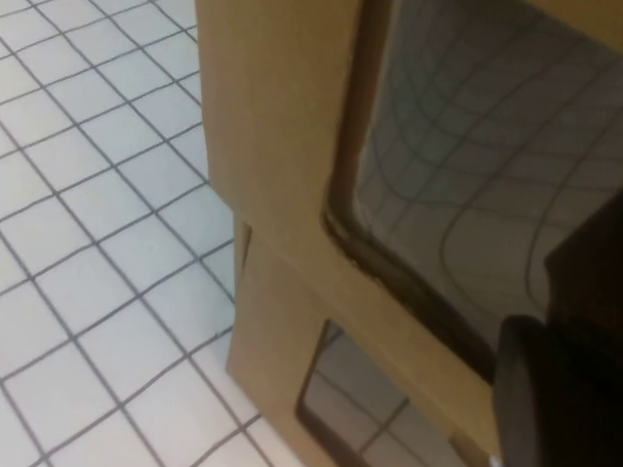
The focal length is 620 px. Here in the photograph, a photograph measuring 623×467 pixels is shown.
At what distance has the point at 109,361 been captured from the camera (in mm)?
337

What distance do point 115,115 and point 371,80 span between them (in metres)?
0.363

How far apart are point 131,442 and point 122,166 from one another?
197 millimetres

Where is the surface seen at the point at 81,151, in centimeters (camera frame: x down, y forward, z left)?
(-5.8, 43.7, 16.1)

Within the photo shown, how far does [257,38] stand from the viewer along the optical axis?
0.158 metres

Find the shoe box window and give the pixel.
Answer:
[470,192]

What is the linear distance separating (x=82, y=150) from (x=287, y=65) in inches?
12.69

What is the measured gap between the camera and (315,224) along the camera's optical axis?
182 mm

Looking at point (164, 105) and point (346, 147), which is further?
point (164, 105)

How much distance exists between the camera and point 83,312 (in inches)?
14.01

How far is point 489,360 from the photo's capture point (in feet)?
0.510

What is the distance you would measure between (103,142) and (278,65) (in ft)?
1.049

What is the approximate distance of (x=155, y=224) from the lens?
0.401 meters

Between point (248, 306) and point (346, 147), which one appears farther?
point (248, 306)

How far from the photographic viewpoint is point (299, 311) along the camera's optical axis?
0.236 m

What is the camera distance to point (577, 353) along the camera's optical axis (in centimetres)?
9.5

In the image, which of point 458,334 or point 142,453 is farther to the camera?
point 142,453

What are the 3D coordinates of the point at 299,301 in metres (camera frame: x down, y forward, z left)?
(0.025, 0.232, 0.005)
